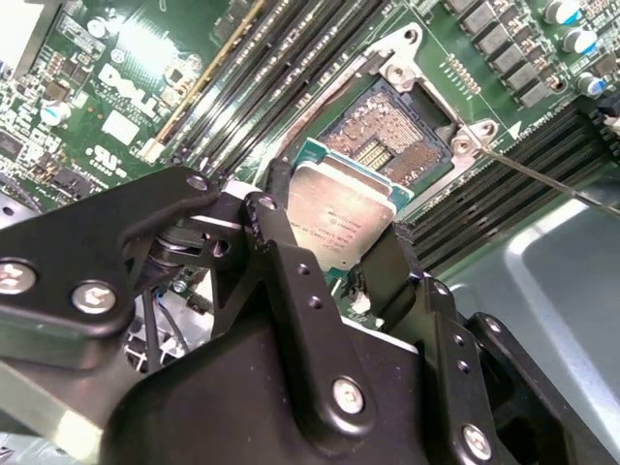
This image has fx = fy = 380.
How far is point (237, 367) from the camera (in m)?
0.066
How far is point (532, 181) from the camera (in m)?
0.185
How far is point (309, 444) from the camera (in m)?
0.060
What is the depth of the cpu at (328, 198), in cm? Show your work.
Physical size ≈ 4.4 cm
Endpoints: (293, 168), (377, 240)
Size in the image = sqrt((377 - 293)^2 + (240 - 168)^2) = 111 px
Depth = focal length * physical size / size in the image = 380 * 4.4 / 111 = 15.1 cm
